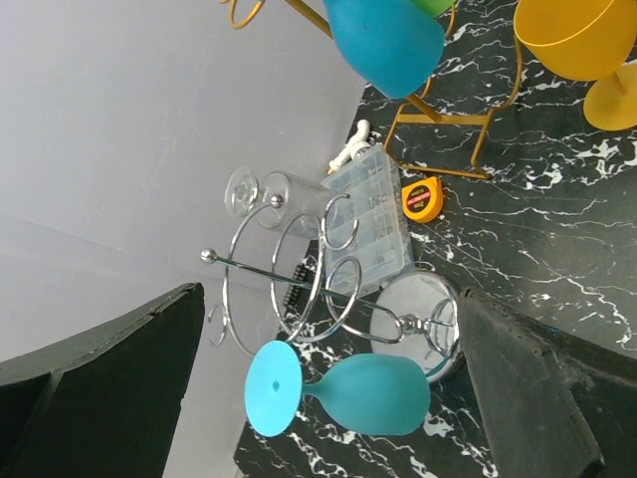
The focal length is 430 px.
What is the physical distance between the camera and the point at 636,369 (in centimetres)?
7.5

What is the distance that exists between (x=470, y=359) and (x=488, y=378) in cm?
1.6

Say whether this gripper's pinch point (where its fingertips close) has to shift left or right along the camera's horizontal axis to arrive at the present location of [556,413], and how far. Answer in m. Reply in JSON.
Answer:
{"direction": "right", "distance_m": 0.043}

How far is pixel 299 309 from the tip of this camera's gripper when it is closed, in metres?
0.60

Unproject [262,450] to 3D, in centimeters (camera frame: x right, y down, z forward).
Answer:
(-9.3, 35.2, 71.2)

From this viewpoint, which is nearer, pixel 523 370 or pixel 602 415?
pixel 602 415

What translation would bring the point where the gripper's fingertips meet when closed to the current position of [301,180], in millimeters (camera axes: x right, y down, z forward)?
(-23, -84, 337)

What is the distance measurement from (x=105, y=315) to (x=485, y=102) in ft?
1.95

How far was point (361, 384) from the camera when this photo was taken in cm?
38.9

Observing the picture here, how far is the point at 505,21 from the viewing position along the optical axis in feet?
1.90

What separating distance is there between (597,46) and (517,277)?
9.46 inches

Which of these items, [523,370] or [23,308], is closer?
[523,370]

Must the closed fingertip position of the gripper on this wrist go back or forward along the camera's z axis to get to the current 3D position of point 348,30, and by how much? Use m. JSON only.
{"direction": "forward", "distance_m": 0.236}

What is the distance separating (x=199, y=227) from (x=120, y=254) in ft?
0.38

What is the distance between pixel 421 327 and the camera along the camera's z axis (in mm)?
526

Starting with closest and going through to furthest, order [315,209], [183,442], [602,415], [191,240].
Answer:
[602,415] → [315,209] → [191,240] → [183,442]

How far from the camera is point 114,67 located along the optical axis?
55.4 centimetres

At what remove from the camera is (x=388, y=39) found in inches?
15.21

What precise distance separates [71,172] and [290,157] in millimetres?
319

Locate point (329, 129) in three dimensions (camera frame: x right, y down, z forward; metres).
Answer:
(0.021, -0.191, 0.757)

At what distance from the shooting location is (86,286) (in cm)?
58.3

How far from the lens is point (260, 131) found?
683 mm

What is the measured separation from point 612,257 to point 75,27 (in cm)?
64.8

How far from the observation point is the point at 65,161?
1.783 feet

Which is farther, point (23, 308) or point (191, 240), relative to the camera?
point (191, 240)

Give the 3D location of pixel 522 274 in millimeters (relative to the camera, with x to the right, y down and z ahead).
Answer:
(226, 39, 467)

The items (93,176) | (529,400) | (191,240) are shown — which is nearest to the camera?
(529,400)
